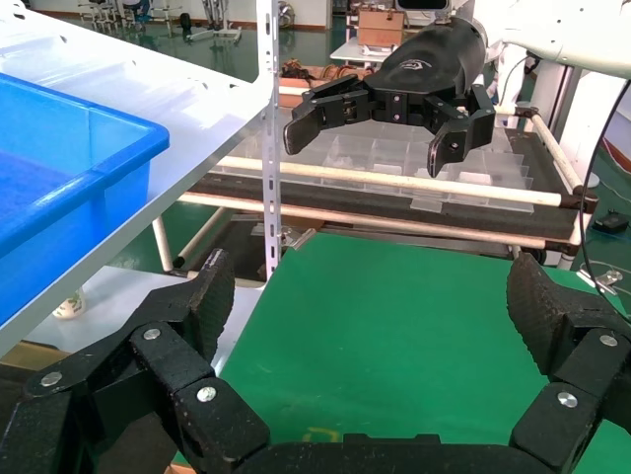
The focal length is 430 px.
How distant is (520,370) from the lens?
565 mm

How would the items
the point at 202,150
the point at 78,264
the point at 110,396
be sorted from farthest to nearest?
the point at 202,150, the point at 78,264, the point at 110,396

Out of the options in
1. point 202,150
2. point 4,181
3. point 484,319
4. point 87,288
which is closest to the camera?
point 4,181

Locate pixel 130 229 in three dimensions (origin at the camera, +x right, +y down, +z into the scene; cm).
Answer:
(-14.9, -0.6, 36.1)

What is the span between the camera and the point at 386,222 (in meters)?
1.014

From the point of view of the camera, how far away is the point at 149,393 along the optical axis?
0.107 m

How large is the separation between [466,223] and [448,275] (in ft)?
0.924

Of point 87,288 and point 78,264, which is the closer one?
point 78,264

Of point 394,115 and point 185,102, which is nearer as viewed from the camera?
point 394,115

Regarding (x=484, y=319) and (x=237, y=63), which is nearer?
(x=484, y=319)

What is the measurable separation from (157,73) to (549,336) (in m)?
0.645

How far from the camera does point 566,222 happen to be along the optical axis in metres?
0.914

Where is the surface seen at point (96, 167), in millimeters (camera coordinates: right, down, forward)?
(-148, -47, 303)

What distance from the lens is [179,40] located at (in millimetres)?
4680

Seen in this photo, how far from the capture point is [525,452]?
0.072 meters

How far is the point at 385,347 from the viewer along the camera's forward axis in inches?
23.71

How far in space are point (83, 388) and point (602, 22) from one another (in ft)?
1.930

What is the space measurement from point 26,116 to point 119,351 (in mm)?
366

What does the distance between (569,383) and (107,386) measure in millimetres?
101

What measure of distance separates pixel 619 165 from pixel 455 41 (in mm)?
3532

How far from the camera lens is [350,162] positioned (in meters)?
1.097

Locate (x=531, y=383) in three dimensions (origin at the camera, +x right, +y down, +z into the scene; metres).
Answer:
(0.289, 0.196, 0.546)

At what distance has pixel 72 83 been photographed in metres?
0.581
